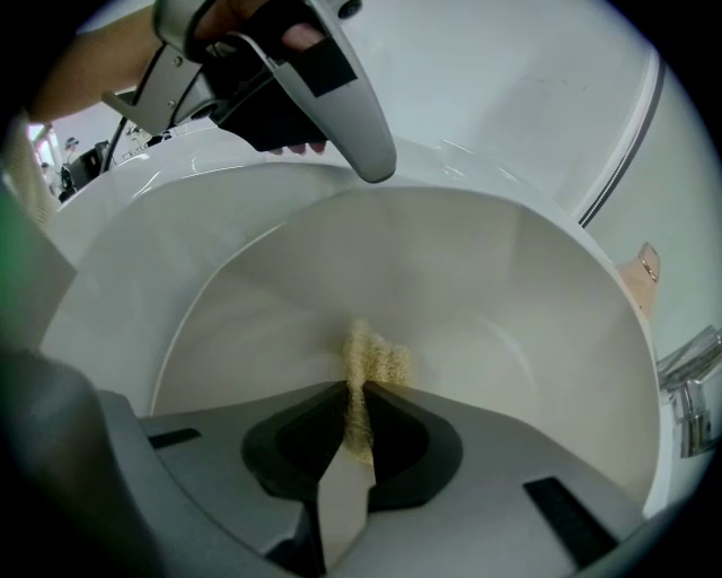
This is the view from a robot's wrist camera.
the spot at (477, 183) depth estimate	224 mm
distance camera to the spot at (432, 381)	117 mm
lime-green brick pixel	not in view
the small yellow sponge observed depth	117 mm
